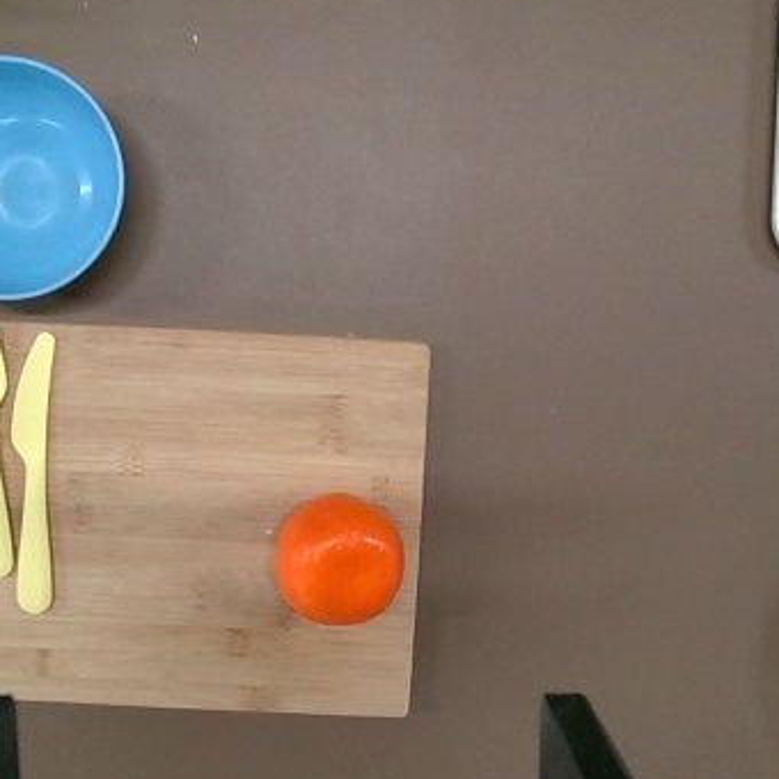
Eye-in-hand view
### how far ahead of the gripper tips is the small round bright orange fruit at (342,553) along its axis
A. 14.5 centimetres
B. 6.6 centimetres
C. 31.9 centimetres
C. 31.9 centimetres

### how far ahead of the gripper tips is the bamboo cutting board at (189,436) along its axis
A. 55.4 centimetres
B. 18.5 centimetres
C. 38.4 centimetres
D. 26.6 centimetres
C. 38.4 centimetres

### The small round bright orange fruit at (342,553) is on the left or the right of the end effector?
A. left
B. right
B. right

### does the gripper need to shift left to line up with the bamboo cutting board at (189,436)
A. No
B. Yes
B. Yes

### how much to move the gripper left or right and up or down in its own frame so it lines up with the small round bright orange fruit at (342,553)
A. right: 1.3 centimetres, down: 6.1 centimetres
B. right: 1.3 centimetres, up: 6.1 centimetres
A. right: 1.3 centimetres, down: 6.1 centimetres

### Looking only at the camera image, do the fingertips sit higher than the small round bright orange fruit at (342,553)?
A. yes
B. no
B. no

